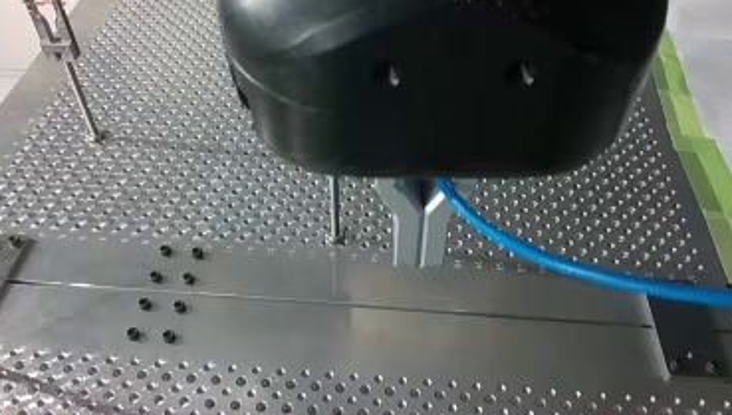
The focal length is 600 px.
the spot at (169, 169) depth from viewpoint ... 25.6 inches
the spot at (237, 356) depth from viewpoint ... 19.7 inches
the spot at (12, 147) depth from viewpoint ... 26.3 inches
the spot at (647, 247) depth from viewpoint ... 23.3 inches
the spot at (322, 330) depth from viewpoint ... 20.4 inches
